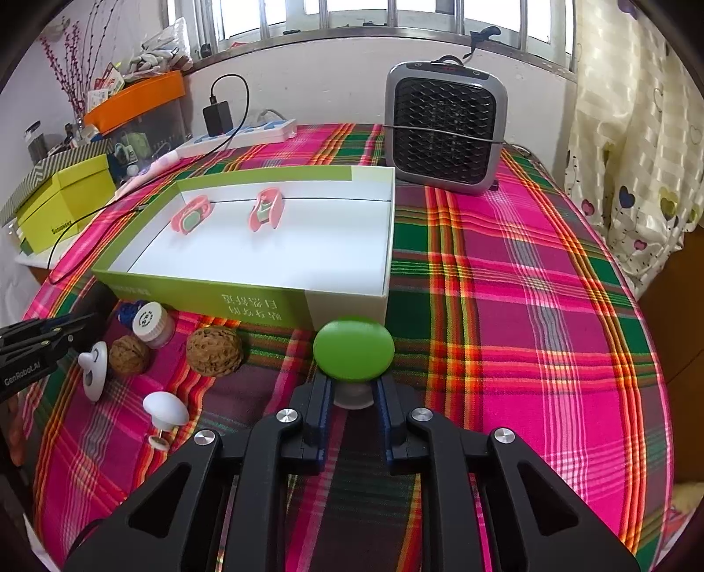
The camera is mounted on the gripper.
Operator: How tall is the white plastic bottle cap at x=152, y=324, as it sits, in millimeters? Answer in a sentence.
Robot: I'd say 18 millimetres.
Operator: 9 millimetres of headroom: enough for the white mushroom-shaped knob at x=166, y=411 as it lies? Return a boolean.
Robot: false
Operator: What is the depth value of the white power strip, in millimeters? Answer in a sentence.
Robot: The camera is 377 millimetres from the white power strip.
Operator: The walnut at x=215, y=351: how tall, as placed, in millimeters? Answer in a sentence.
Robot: I'd say 25 millimetres.
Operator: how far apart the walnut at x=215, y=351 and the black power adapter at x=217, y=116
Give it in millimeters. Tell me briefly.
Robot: Close to 478 millimetres.
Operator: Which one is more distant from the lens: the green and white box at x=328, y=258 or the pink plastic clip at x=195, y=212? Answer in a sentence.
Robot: It's the pink plastic clip.
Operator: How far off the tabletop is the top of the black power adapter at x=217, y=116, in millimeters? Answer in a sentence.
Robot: It reaches 87 millimetres.
